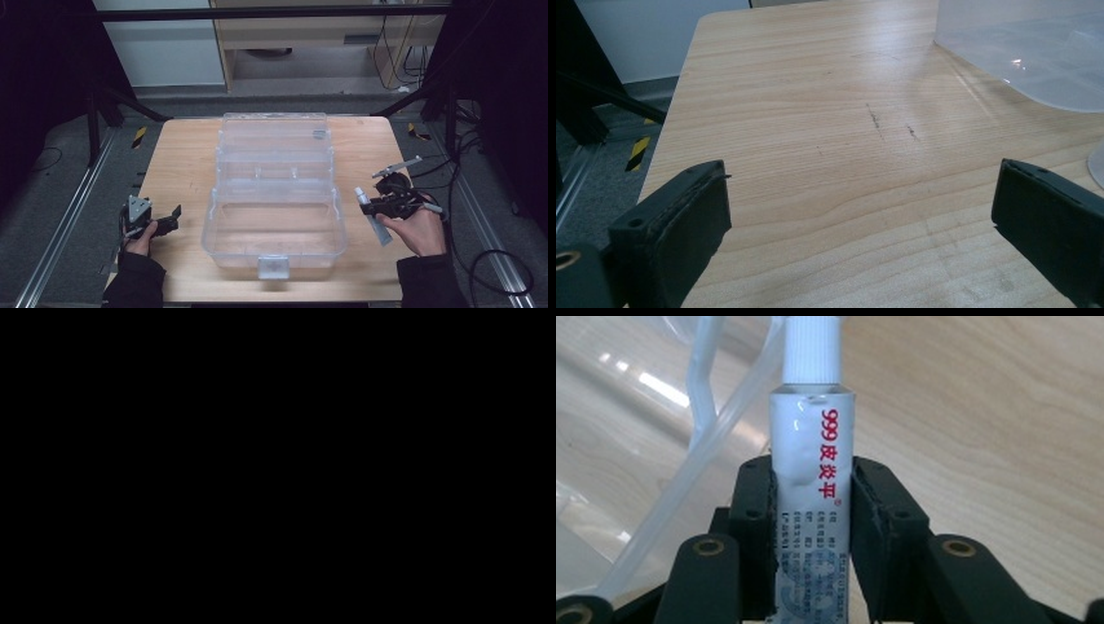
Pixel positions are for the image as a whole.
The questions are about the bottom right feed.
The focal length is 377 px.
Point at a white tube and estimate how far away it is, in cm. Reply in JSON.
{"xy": [811, 490], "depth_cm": 9.0}
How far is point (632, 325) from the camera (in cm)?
28.3
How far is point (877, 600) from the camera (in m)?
0.078
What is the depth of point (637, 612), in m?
0.065
